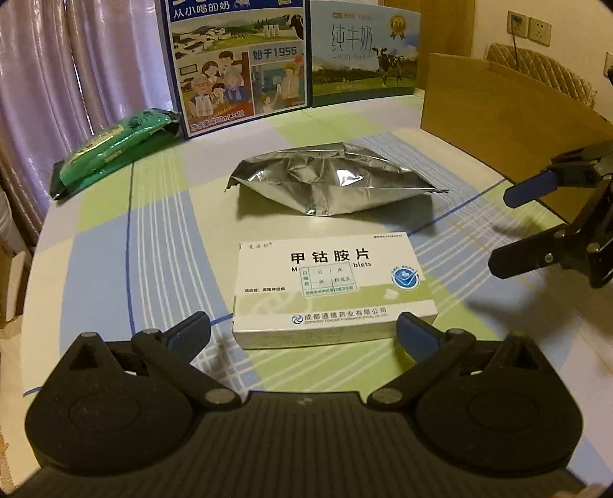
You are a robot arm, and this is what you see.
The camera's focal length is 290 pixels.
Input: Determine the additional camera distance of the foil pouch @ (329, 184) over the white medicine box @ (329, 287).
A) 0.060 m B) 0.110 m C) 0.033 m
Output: A
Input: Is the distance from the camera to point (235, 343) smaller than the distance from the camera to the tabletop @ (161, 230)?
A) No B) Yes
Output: B
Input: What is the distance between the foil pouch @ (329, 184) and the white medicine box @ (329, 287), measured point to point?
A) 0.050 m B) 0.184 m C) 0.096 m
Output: C
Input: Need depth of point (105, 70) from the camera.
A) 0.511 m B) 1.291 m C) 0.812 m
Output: C
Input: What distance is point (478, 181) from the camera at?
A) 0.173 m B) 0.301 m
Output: B
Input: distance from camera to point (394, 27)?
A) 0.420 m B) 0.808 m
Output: A
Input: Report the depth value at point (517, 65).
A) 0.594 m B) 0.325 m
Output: A
